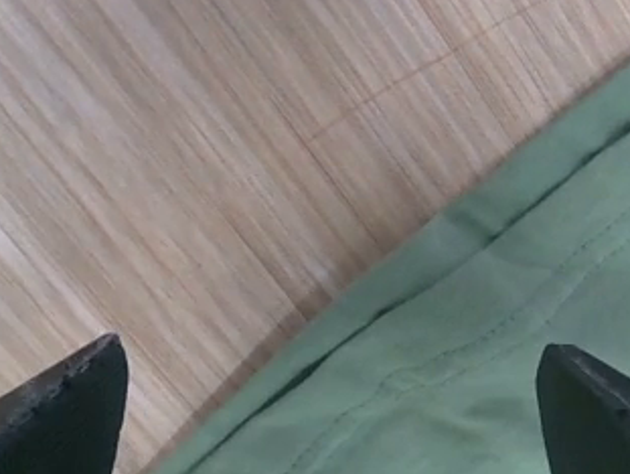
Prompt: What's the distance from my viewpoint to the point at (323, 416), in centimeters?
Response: 19.0 centimeters

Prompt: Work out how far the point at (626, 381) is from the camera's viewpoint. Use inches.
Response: 4.7 inches

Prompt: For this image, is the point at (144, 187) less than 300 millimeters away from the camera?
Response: yes

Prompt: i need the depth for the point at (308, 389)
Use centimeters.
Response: 18.8 centimeters

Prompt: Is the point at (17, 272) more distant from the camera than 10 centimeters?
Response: yes

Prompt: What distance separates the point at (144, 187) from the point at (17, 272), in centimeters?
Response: 3.4 centimeters

